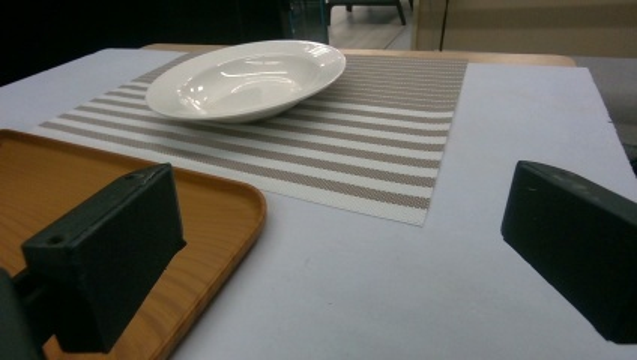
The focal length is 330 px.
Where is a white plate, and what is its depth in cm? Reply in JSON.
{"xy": [242, 83], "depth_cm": 40.0}
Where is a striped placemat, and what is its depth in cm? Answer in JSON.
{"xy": [346, 153], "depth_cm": 27.4}
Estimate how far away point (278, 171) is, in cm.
26.4
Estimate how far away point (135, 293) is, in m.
0.07
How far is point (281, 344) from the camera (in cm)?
15.5
